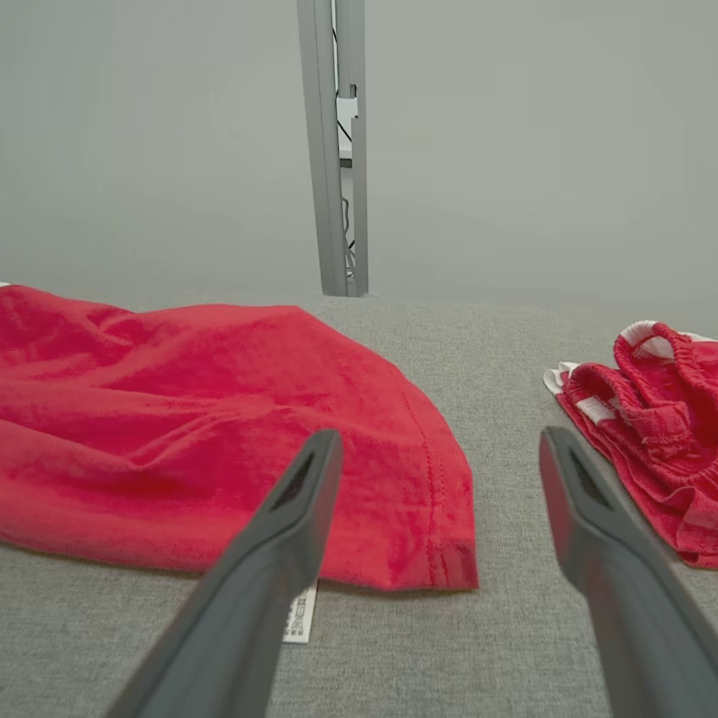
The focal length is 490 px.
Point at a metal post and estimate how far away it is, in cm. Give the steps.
Pixel: (333, 150)
Endpoints: (308, 149), (365, 147)
Apparent size = sqrt((365 - 308)**2 + (149 - 147)**2) = 57 px
Physical size ~ 7.1 cm
Depth = focal length * physical size / apparent size = 490 * 7.1 / 57 = 61.0 cm
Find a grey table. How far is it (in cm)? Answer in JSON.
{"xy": [495, 648], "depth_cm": 16.8}
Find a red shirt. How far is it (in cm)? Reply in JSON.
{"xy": [126, 418], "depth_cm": 22.4}
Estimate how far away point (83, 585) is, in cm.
17.4
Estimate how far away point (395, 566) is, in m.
0.177
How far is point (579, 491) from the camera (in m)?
0.088
